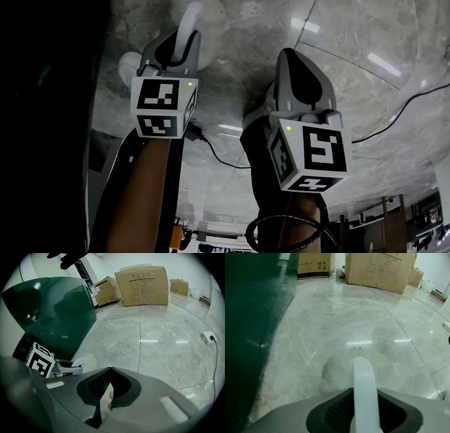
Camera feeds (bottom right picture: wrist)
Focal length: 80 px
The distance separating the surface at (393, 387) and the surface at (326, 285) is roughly 75.1 cm.
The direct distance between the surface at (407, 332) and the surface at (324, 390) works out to 32.2 cm.
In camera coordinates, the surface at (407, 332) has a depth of 24.1 cm.
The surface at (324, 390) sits 14.7 cm from the camera.
